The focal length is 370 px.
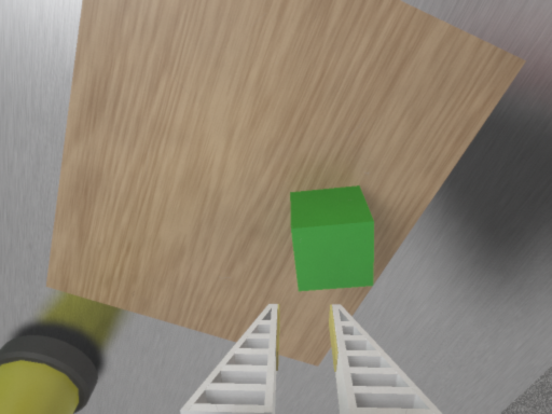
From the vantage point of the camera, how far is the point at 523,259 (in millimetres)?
277

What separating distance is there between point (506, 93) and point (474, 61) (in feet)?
0.094

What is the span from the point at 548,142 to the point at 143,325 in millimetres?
327

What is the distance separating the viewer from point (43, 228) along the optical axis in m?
0.274

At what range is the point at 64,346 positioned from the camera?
328mm

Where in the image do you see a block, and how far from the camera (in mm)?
(332,238), 216 mm

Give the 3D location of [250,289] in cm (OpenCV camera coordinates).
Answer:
(-2.0, 6.5, 29.7)

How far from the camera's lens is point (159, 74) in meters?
0.220

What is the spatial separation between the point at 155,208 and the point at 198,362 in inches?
6.34

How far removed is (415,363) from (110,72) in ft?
1.089

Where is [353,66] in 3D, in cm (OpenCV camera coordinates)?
(4.4, -8.1, 21.5)

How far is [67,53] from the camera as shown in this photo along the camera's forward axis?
0.708ft

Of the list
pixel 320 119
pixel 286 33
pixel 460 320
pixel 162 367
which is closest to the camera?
pixel 286 33

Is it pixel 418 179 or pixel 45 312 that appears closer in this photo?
pixel 418 179

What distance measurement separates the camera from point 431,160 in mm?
241

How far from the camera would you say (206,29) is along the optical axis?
20.8 cm

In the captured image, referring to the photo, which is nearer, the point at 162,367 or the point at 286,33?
the point at 286,33

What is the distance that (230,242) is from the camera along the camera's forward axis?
275 mm
